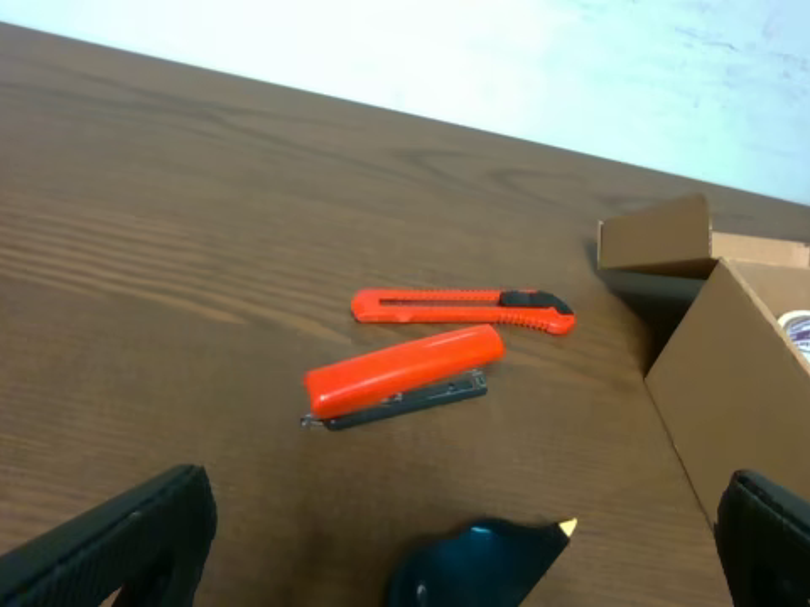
Taking depth into account, the red stapler at x=378, y=386 and the red cutter at x=529, y=309 are 13.3 centimetres apart.
The overall length of the red stapler at x=378, y=386 works out to 9.9 centimetres.
In this photo, of the red stapler at x=378, y=386 and the red cutter at x=529, y=309, the one closer to the camera is the red stapler.
